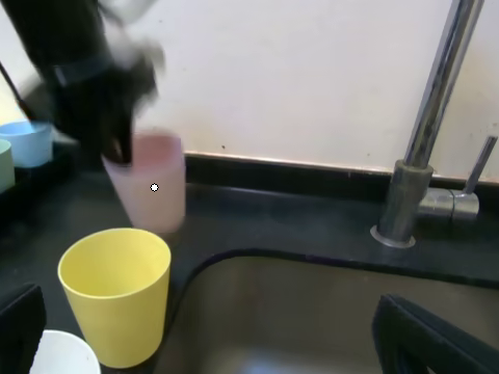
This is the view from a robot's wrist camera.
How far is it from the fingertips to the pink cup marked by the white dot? about 236 millimetres
